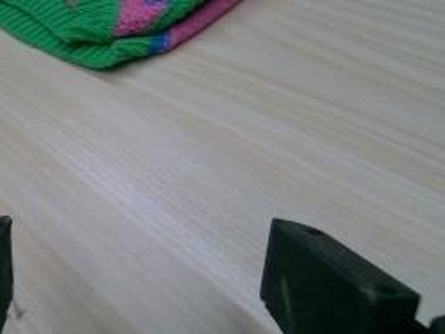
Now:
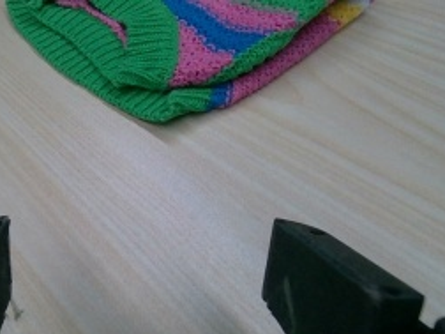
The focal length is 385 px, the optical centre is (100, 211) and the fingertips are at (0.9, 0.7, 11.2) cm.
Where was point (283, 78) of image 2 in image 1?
[215, 25]
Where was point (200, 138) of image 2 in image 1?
[145, 79]
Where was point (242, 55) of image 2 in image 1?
[174, 2]
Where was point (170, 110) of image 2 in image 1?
[114, 55]
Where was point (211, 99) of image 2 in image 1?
[151, 44]
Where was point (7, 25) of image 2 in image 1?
out of view
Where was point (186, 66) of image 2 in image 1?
[126, 17]
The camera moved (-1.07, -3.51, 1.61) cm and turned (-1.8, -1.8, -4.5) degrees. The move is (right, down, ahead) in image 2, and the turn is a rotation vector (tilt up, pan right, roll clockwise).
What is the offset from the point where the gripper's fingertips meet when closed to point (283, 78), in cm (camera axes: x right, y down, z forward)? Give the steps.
In image 1: (215, 25)
Lens distortion: small
Corrected for the turn = (215, 25) rotated by (1.8, 1.8, 4.5) degrees = (245, 18)
Shift in y = 18 - 78 = -60 px
Pixels from centre = 18 - 211 = -193 px
Depth = (focal length * move down - pixels from centre * move ahead) / shift = (385 * (-3.51) - (-193) * 1.61) / (-60) = (-1351.35 - (-310.73)) / (-60) = -1040.62 / (-60) = 17.3 cm
Right of the camera = (x - centre x) * depth / focal length = (283 - 100) * 17.3 / 385 = 8.2 cm
Down from the camera = (y - centre y) * depth / focal length = (78 - 211) * 17.3 / 385 = -6.0 cm
From the fingertips = (right, down, depth) - fingertips = (8.2, -6.0, 17.3) - (0.9, 0.7, 11.2) = (7.3, -6.7, 6.1) cm
Would closing now pinch that exact spot? no
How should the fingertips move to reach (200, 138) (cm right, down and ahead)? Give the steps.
In image 1: (145, 79)
Lens distortion: small
Corrected for the turn = (145, 79) rotated by (1.8, 1.8, 4.5) degrees = (169, 69)
Shift in y = 69 - 138 = -69 px
Pixels from centre = 69 - 211 = -142 px
Depth = (focal length * move down - pixels from centre * move ahead) / shift = (385 * (-3.51) - (-142) * 1.61) / (-69) = (-1351.35 - (-228.62)) / (-69) = -1122.73 / (-69) = 16.3 cm
Right of the camera = (x - centre x) * depth / focal length = (200 - 100) * 16.3 / 385 = 4.2 cm
Down from the camera = (y - centre y) * depth / focal length = (138 - 211) * 16.3 / 385 = -3.1 cm
From the fingertips = (right, down, depth) - fingertips = (4.2, -3.1, 16.3) - (0.9, 0.7, 11.2) = (3.3, -3.8, 5.1) cm
Would closing now pinch that exact spot? no
